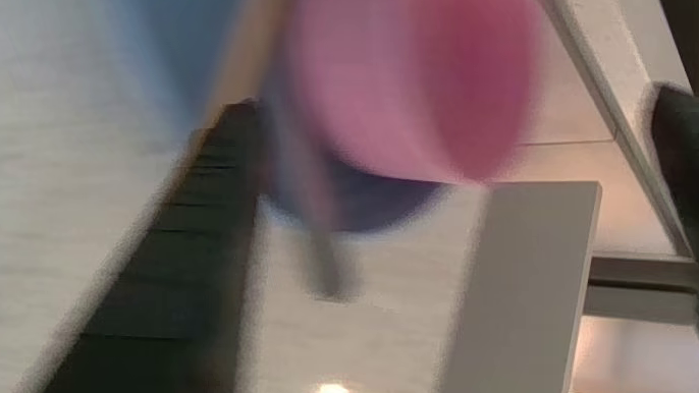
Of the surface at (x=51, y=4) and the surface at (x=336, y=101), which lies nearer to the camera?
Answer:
The closer one is the surface at (x=51, y=4).
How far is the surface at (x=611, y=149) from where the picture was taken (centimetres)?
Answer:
Roughly 73.7 cm from the viewpoint.
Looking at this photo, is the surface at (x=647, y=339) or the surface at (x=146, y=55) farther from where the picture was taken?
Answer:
It would be the surface at (x=647, y=339).
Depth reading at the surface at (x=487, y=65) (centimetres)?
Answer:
Looks like 23.0 cm.
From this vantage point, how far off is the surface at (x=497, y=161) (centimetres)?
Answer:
About 22.7 cm from the camera.
